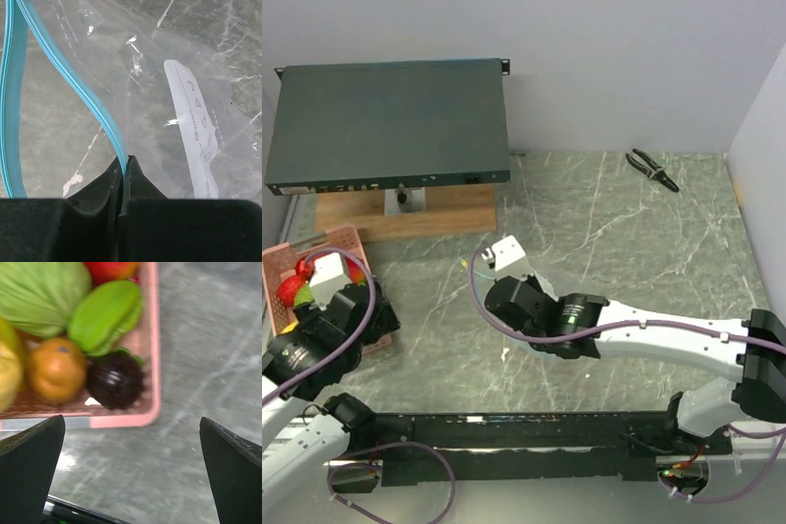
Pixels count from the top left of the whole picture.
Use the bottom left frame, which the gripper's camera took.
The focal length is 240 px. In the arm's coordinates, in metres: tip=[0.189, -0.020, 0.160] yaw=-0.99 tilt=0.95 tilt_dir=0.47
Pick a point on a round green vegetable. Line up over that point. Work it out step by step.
Round green vegetable: at (36, 295)
Going straight down, the gripper lands at: (124, 417)
Offset right in the image ≈ -0.080 m
Offset up in the image ≈ 0.109 m
Image right, in the arm's axes = (cos(yaw), sin(yaw)) = (cos(-0.99), sin(-0.99)) = (0.549, -0.836)
Image up, in the arm's axes = (-sin(yaw), cos(yaw)) = (0.836, 0.549)
Move = offset right · image right + offset up · image up = -0.080 · (0.549, -0.836) + 0.109 · (0.836, 0.549) = (0.047, 0.127) m
Target = tip + move = (0.189, -0.020) + (0.047, 0.127) = (0.236, 0.107) m
Distance to move = √(0.047² + 0.127²) = 0.135 m
Lined up before the move (within 0.02 m)? 0.135 ≥ 0.02, so no
